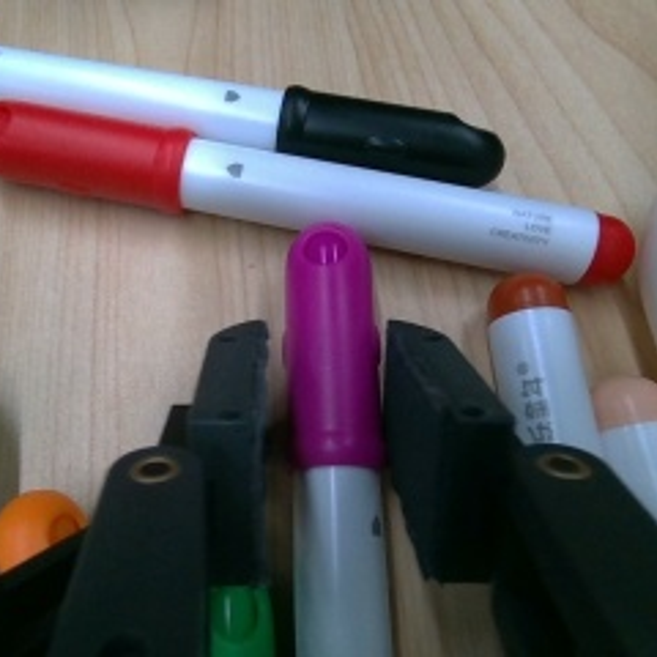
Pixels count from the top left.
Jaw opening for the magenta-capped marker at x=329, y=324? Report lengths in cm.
1.4
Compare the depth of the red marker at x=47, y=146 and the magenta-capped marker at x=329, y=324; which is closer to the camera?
magenta-capped marker
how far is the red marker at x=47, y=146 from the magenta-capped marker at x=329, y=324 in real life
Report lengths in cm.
7.1
